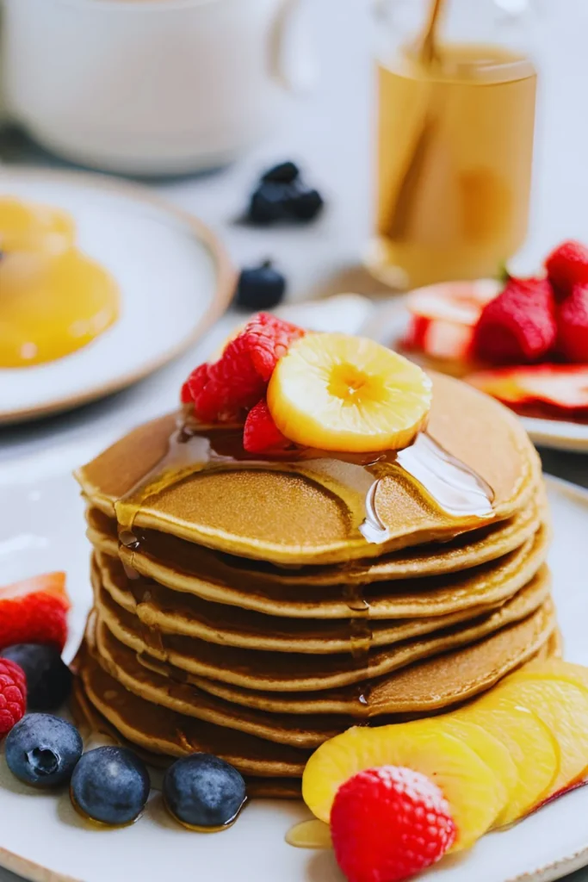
Depth comparison between the raspberry at (240, 370) and the sliced strawberry at (453, 301): which is farther? The sliced strawberry
Depth comparison between pixel (530, 320) and the fruit garnish on top of pancakes at (310, 391): which is farther? Pixel (530, 320)
Depth comparison between pixel (200, 177) and the pancake at (309, 487): which is farther? Pixel (200, 177)
Depth comparison between pixel (203, 263) and pixel (172, 708): which is farther? Pixel (203, 263)
How far is it from the peach slice at (417, 756) over to the raspberry at (240, 370), in centimeters? 9.6 centimetres
Work out how far the peach slice at (417, 756) is from the camera's viewpoint. Answer in centimeters. 37.1 centimetres
how far between the fruit garnish on top of pancakes at (310, 391) and the sliced strawberry at (453, 301)
Answer in centimeters. 17.5 centimetres
Distance, the pancake at (309, 487) to pixel (530, 320), in centimeters? 15.3 centimetres
